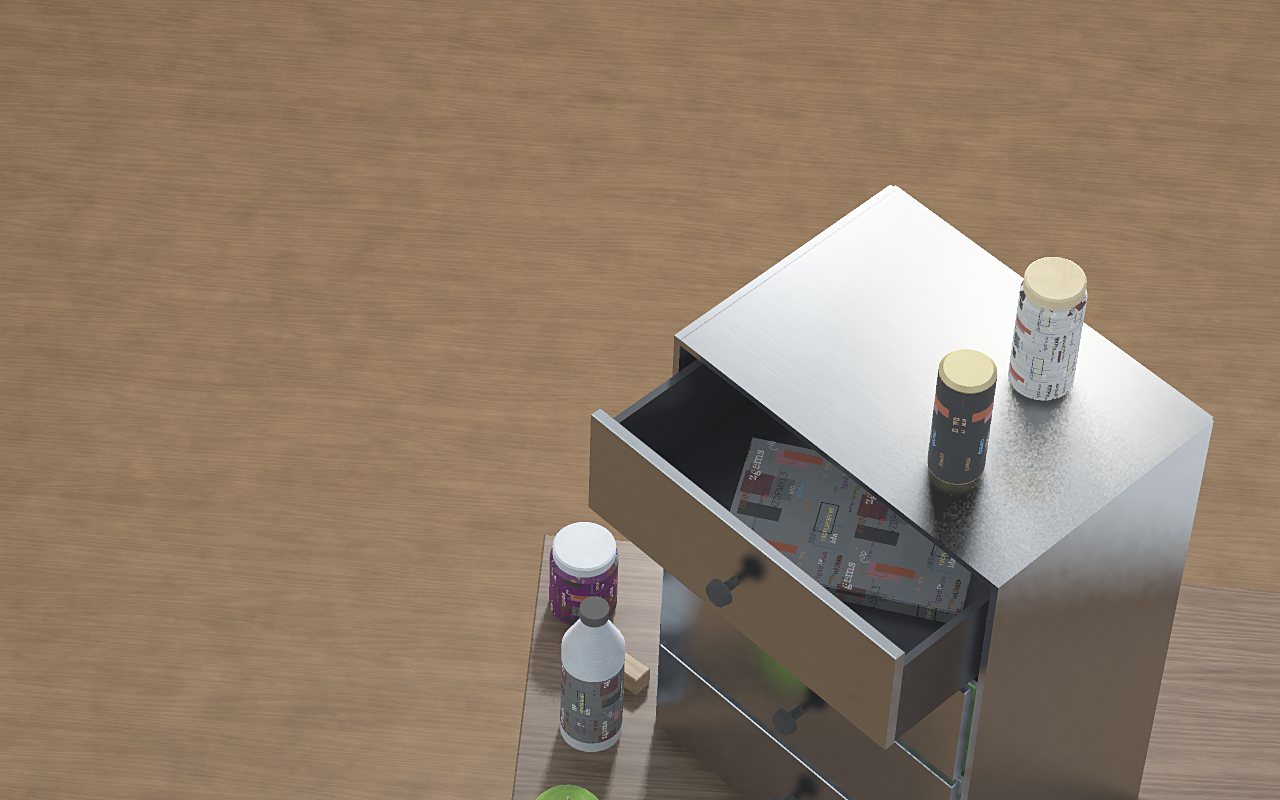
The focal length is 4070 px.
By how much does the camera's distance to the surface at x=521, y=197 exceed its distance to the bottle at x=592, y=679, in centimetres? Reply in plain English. 182 cm farther.
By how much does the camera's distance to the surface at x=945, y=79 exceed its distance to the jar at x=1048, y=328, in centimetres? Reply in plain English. 246 cm farther.
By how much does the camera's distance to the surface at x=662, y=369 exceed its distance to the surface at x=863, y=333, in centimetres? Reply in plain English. 192 cm farther.
